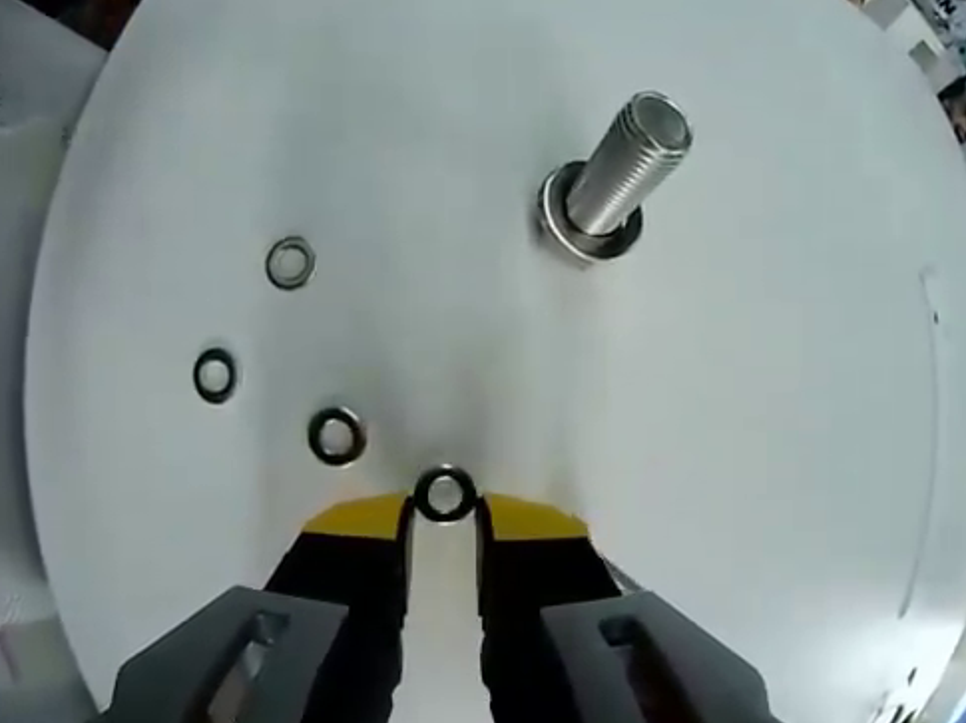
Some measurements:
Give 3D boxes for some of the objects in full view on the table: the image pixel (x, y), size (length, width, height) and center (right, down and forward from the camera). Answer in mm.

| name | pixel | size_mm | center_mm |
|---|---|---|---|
| silver metal bolt | [590, 210] | [33, 25, 65] | [35, -46, 111] |

